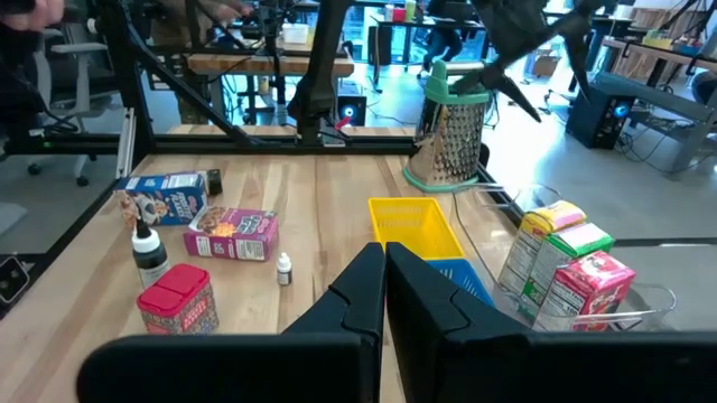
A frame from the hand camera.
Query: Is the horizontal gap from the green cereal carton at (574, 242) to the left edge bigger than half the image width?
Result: yes
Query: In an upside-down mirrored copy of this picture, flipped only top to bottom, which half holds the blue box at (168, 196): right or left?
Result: left
